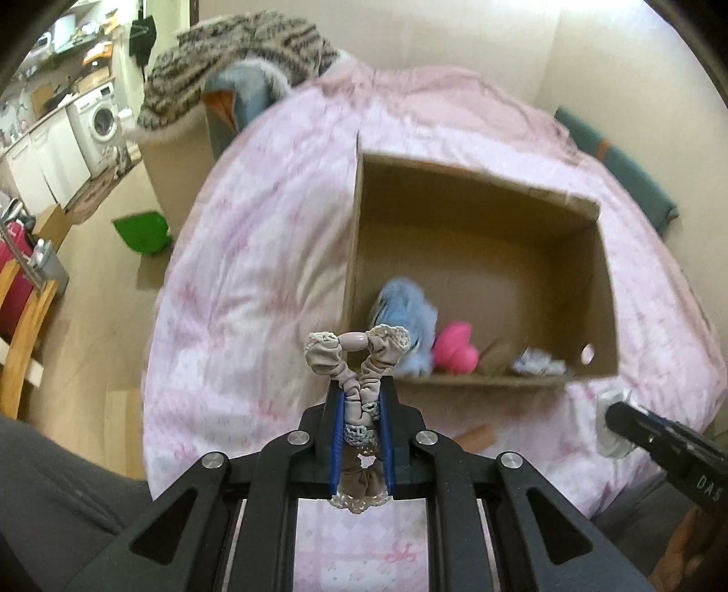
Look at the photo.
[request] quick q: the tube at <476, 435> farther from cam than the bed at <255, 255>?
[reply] No
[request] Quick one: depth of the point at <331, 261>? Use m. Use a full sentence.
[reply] Relative to the camera, the point at <331, 261> sits at a depth of 0.339 meters.
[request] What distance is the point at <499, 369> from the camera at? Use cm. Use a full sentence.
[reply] The distance between the lens and the point at <499, 369> is 27.2 centimeters.
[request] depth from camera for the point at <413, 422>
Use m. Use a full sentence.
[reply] Along the camera's viewing axis, the point at <413, 422> is 0.089 meters out.
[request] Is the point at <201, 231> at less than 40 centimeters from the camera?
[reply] Yes
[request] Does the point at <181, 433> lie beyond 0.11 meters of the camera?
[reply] Yes
